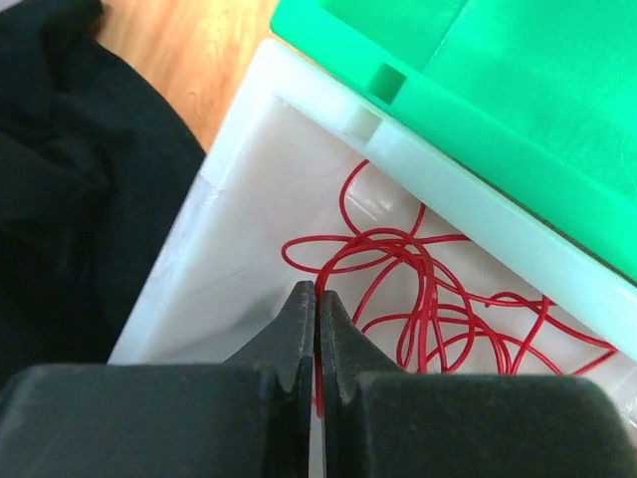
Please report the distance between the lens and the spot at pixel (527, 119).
It's roughly 14.5cm from the lens.

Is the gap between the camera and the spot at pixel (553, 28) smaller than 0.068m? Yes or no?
no

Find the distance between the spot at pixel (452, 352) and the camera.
Looks like 16.5cm.

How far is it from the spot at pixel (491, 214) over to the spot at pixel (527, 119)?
Just about 8.1cm.

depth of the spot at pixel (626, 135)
It's about 13.2cm away.

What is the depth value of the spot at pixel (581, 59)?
Roughly 13.6cm from the viewpoint.

